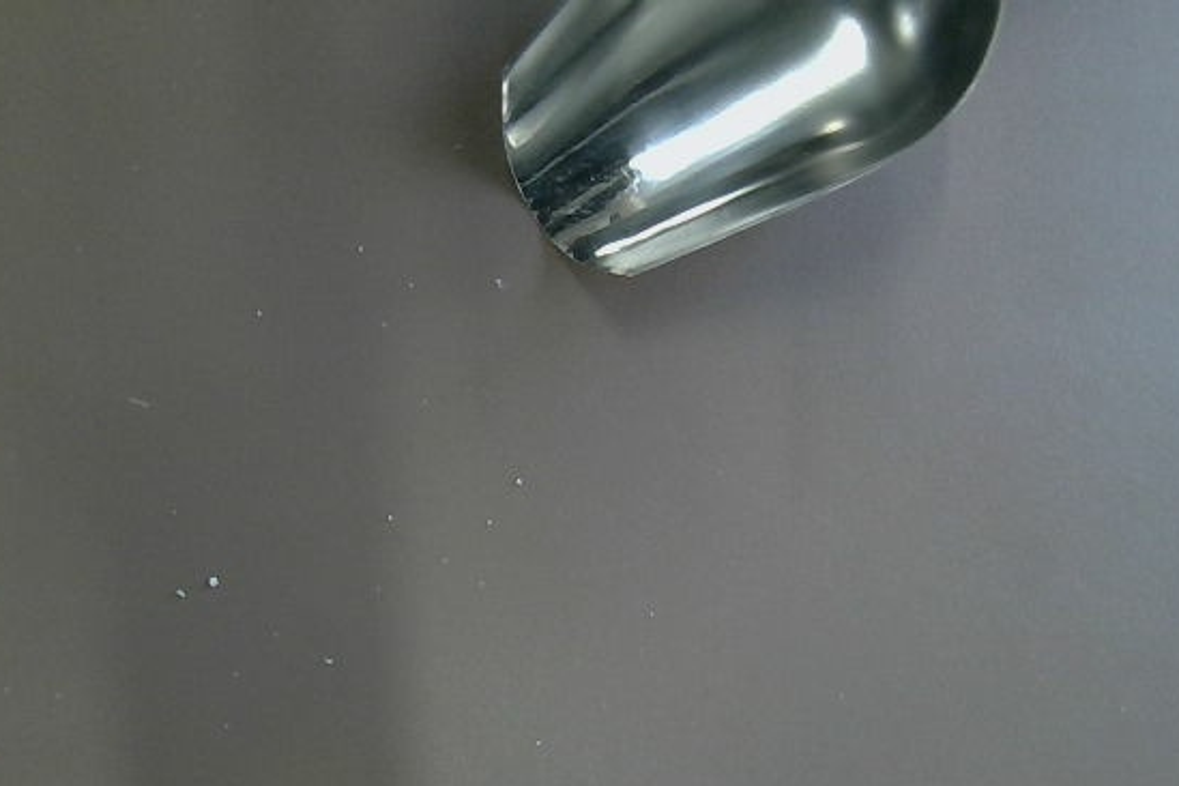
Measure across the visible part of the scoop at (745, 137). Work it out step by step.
Actual span ≈ 12.1 cm
Edge pixels: (505, 137), (918, 137)
Span in pixels = 918 - 505 = 413 px
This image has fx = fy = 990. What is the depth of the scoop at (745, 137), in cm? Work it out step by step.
Distance = focal length · actual span / span in pixels = 990 · 12.1 / 413 = 29.0 cm
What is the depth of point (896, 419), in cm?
32.8
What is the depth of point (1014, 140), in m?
0.321
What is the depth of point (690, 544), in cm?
32.9
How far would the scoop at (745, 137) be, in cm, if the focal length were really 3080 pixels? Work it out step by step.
Distance = focal length · actual span / span in pixels = 3080 · 12.1 / 413 = 90.2 cm
